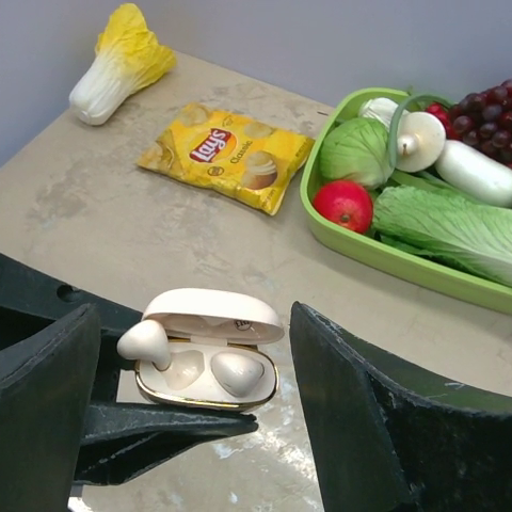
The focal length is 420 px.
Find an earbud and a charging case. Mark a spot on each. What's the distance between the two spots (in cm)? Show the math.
Earbud: pixel (237, 372), depth ≈ 14.9 cm
Charging case: pixel (213, 325), depth ≈ 15.8 cm
Offset in the image plane ≈ 1.7 cm
Depth offset = 15.8 - 14.9 = 0.9 cm
Straight-line distance = √(offset in the image plane² + depth offset²) = √(1.7² + 0.9²) = 1.9 cm
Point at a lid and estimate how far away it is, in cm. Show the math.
Position in the image: (194, 314)
Edge pixels: (147, 307), (281, 323)
Apparent size = √((281 - 147)² + (323 - 307)²) = 135 px
Actual size ≈ 4.9 cm
Depth = focal length · actual size / apparent size = 420 · 4.9 / 135 = 15.2 cm
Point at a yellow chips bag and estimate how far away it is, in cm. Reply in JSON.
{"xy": [235, 155], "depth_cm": 63.7}
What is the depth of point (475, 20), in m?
0.509
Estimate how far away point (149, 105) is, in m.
0.751
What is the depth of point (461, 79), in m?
0.566
